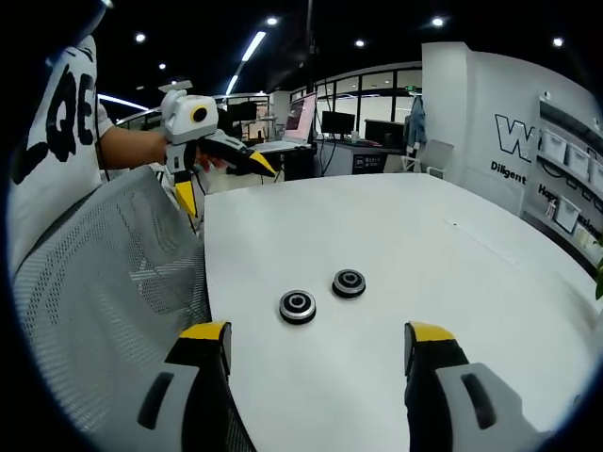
Checking: how far is the spot at (427, 154) from my camera right now?
=> Roughly 2029 mm.
Which is the closer of the two, the spot at (213, 336) or the spot at (349, 346)?
=> The spot at (213, 336).
what is distance of the spot at (443, 92) to the camera
=> Roughly 1540 mm.
Quick sanity check: the spot at (185, 378) more than 30 mm out from the camera? Reply YES or NO.
=> YES.
i need the depth for the spot at (201, 150)
=> Roughly 264 mm.
distance camera the spot at (458, 199)
=> Roughly 659 mm.
